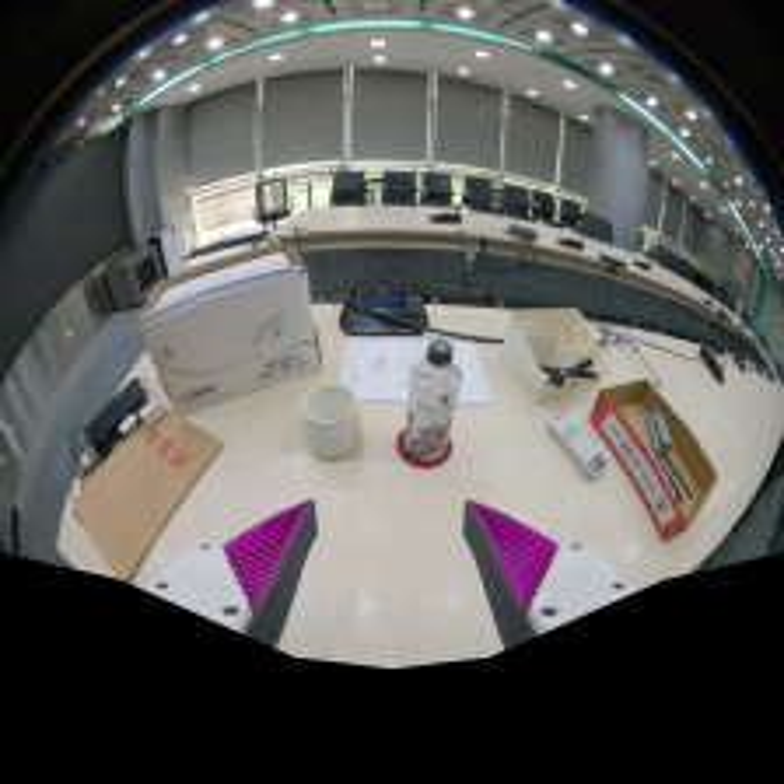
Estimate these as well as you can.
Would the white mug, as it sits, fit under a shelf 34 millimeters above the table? no
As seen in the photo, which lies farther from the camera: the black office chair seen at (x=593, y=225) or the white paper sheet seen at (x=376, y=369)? the black office chair
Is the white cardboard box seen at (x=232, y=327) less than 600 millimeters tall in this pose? yes
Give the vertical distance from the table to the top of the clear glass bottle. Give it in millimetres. about 192 millimeters
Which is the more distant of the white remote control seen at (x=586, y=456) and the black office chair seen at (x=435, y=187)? the black office chair
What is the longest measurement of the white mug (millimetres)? about 114 millimeters
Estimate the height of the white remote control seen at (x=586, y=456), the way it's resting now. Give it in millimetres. about 26 millimeters
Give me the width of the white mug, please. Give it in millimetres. about 74 millimeters
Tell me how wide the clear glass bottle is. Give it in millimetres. about 58 millimeters
